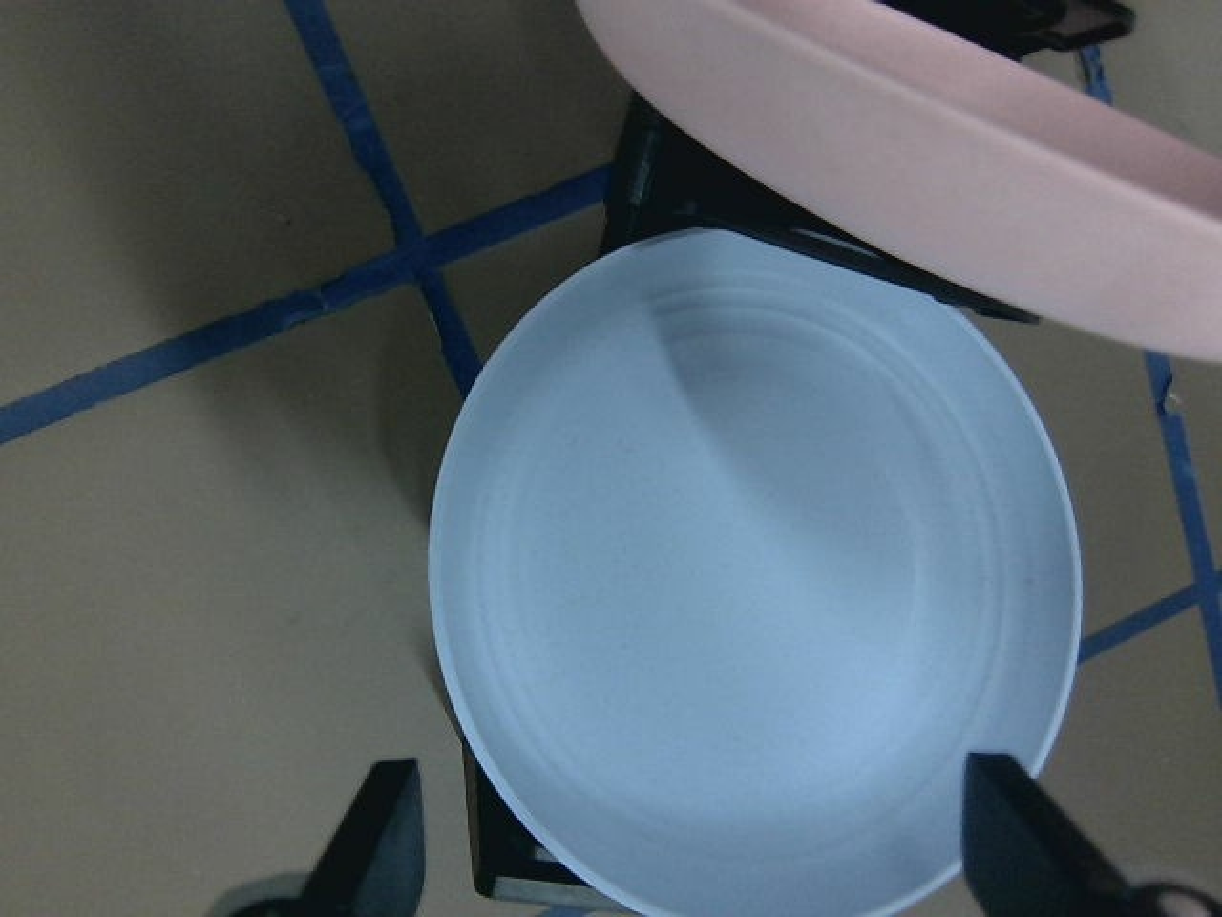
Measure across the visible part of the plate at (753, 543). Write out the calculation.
Physical span: about 19.0 cm
Edges: (430, 574), (1079, 574)
Apparent span = 1079 - 430 = 649 px
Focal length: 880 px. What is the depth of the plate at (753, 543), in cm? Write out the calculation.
Depth = focal length * physical span / apparent span = 880 * 19.0 / 649 = 25.8 cm
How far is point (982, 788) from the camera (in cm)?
13.8
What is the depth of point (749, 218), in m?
0.24
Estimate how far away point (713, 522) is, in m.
0.27
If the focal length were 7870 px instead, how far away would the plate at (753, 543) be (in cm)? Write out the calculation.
Depth = focal length * physical span / apparent span = 7870 * 19.0 / 649 = 230.4 cm
